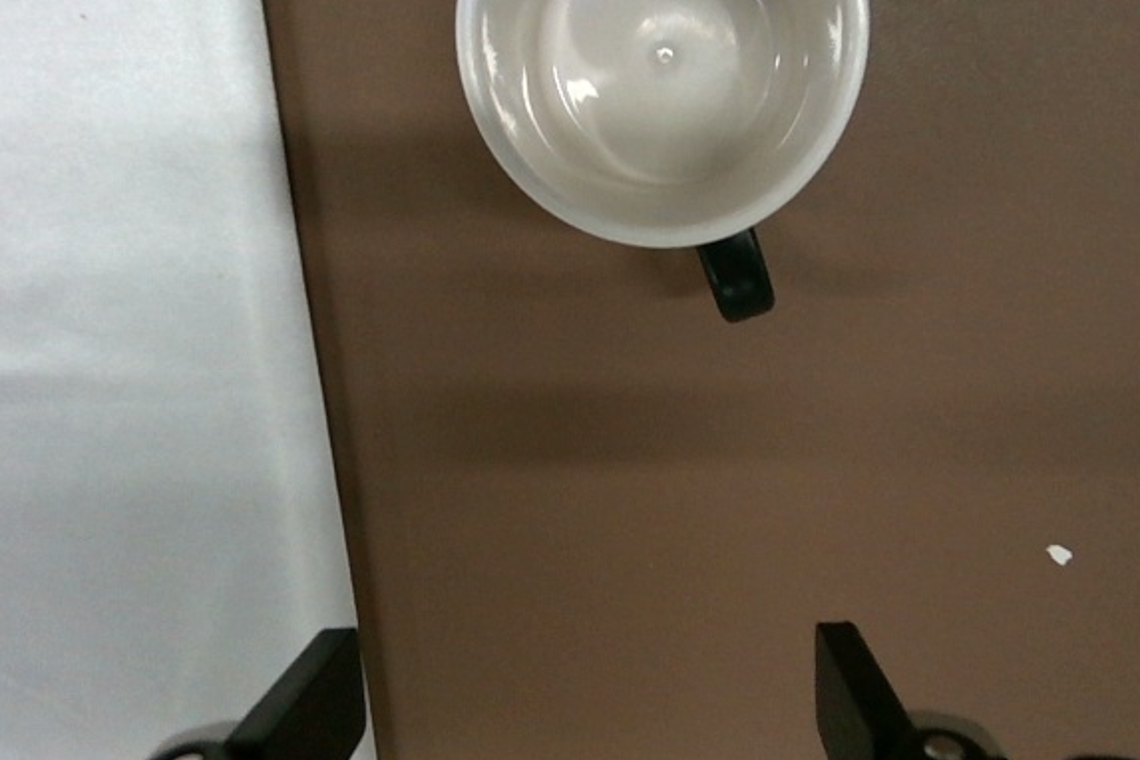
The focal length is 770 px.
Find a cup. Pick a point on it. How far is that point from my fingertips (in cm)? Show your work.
Where the fingertips would meet: at (590, 635), depth ≈ 16.4 cm
Cup: at (661, 28), depth ≈ 25.3 cm
Forward = object depth - fingertip depth = 25.3 - 16.4 = 8.9 cm
Right of the fingertips ≈ 1.7 cm
Down from the fingertips ≈ -16.7 cm
Straight-line distance = sqrt(forward^2 + right^2 + down^2) = sqrt(8.9^2 + 1.7^2 + (-16.7)^2) = 19.0 cm
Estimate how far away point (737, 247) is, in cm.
23.9
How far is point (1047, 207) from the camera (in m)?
0.266
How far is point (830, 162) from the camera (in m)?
0.265
